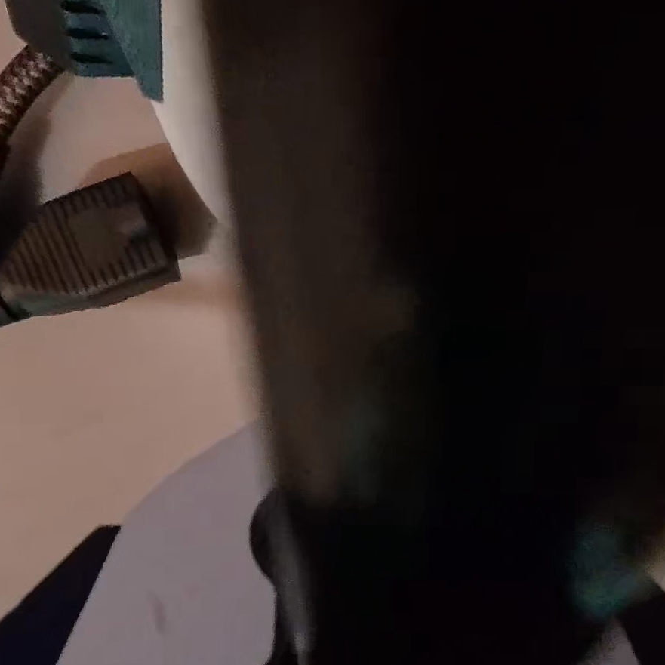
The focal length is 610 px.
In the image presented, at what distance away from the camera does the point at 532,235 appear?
0.035m

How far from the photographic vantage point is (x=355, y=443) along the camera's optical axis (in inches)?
1.79

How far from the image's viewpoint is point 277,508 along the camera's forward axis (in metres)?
0.062

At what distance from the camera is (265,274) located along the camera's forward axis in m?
0.045

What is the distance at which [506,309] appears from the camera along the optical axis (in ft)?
0.119

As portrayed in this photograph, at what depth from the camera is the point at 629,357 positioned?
0.118 ft

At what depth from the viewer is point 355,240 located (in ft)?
0.129

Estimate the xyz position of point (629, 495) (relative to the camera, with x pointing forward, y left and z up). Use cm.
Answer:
(4.0, -2.1, -1.2)

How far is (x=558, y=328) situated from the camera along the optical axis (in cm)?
3.6

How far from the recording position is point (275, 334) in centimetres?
4.6
